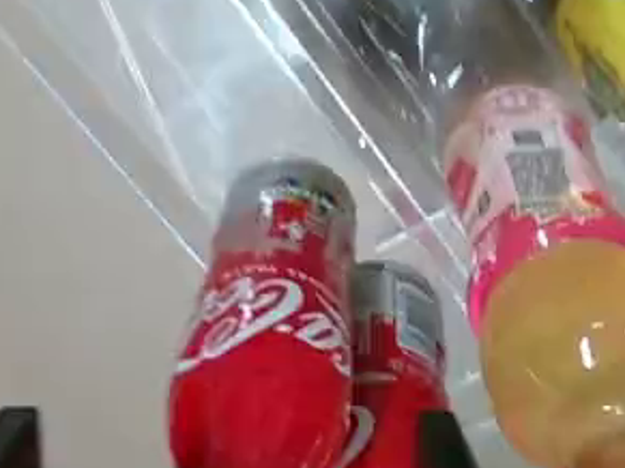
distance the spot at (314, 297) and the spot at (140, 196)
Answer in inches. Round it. 11 in
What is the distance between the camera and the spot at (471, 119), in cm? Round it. 36 cm
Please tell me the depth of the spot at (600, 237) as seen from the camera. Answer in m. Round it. 0.27 m
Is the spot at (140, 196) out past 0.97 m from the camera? no
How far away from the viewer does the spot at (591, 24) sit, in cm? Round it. 38 cm
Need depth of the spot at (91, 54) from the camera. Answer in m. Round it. 0.46 m
